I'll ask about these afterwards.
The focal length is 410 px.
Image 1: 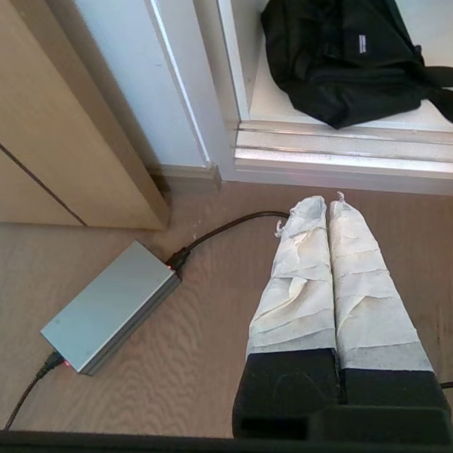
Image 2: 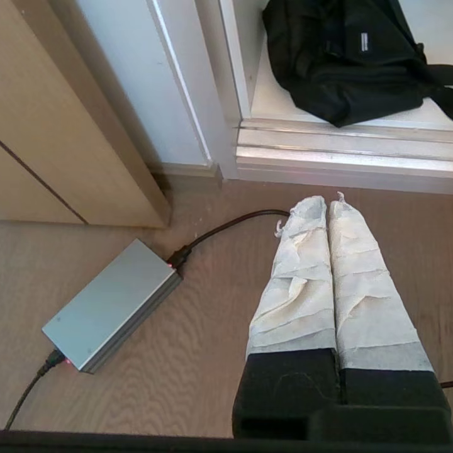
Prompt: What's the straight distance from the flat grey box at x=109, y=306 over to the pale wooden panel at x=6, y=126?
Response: 31.7 cm

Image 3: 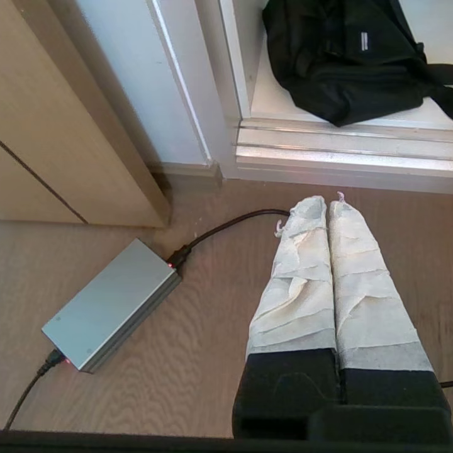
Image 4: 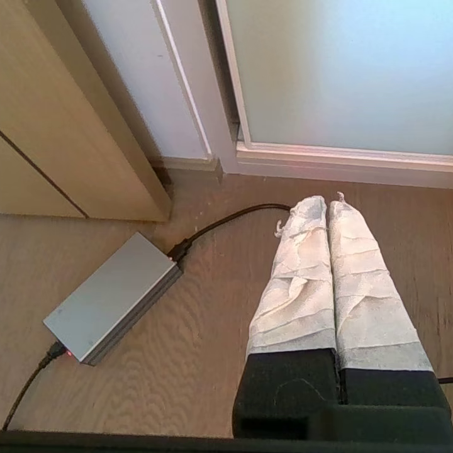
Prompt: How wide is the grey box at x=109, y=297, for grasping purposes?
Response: 11.3 cm

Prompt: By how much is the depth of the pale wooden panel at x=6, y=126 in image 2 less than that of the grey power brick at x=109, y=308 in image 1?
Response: 17.8 cm

